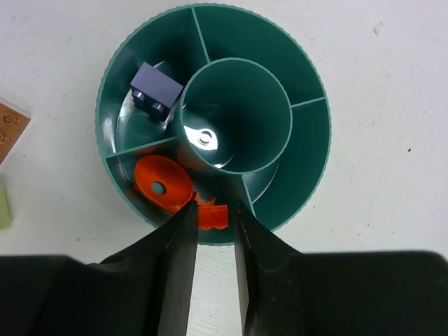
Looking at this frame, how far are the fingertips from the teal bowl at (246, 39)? 12.1 cm
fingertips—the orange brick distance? 0.7 cm
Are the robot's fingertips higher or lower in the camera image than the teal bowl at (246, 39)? lower
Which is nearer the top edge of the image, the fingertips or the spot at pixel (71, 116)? the spot at pixel (71, 116)
